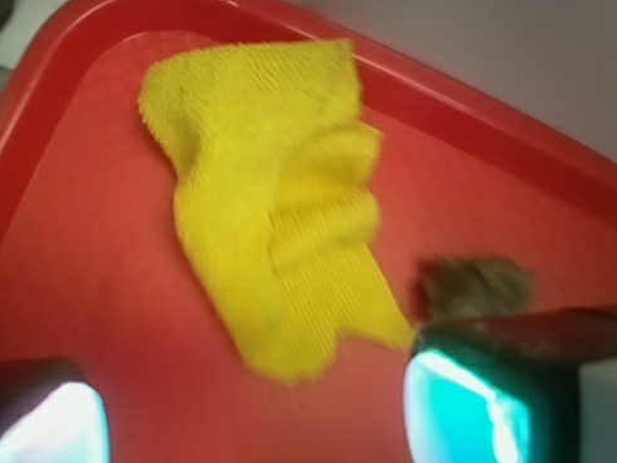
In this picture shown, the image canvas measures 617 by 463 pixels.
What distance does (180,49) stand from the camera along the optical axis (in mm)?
157

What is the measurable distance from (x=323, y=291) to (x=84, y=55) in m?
0.12

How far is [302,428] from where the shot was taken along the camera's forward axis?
0.487ft

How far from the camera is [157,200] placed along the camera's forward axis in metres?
0.15

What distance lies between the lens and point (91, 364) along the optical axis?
136mm

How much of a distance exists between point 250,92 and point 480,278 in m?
0.10

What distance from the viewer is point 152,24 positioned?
0.15m

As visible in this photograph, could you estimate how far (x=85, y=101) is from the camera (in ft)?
0.48

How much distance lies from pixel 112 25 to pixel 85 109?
3.3 cm

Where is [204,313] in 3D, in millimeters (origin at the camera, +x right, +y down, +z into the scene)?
(-37, 29, 146)

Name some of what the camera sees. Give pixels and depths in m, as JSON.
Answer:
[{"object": "yellow cloth", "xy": [275, 199], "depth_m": 0.138}]

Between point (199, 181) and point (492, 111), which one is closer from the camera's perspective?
point (199, 181)

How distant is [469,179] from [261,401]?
12.0 cm

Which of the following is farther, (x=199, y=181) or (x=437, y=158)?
(x=437, y=158)

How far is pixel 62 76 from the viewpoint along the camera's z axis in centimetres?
14.0

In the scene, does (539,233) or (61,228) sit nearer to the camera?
(61,228)

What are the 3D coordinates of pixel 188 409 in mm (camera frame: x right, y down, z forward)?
(-42, 62, 141)

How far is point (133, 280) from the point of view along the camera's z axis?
0.14 meters
